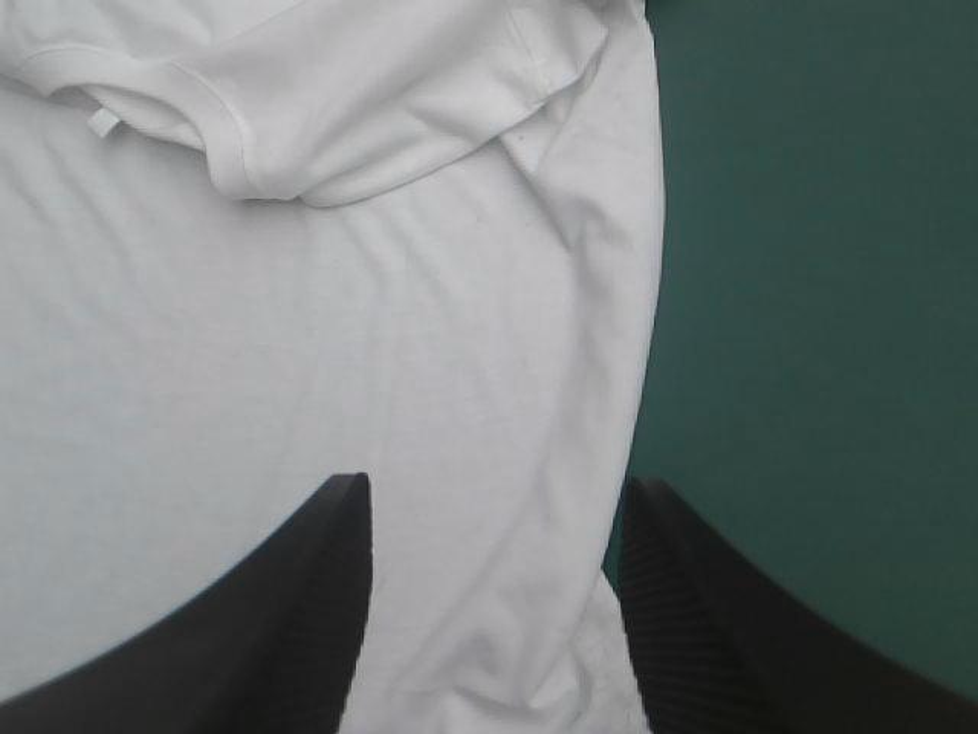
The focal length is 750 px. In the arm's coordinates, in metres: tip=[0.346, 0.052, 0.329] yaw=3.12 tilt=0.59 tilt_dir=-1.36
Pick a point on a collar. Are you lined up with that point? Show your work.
Collar: at (213, 139)
Where the gripper would land: (564, 509)
Error right in the image ≈ -0.174 m
Error up in the image ≈ 0.177 m
Image right, in the arm's axes = (cos(yaw), sin(yaw)) = (cos(3.12), sin(3.12)) = (-1.000, 0.022)
Image up, in the arm's axes = (-sin(yaw), cos(yaw)) = (-0.022, -1.000)
Move = error right × image right + error up × image up = -0.174 × (-1.000, 0.022) + 0.177 × (-0.022, -1.000) = (0.170, -0.181) m
Goal = tip + move = (0.346, 0.052) + (0.170, -0.181) = (0.516, -0.129) m
Length of the move = √(0.170² + (-0.181)²) = 0.248 m
Lined up (within 0.02 m)? 0.248 ≥ 0.02, so no
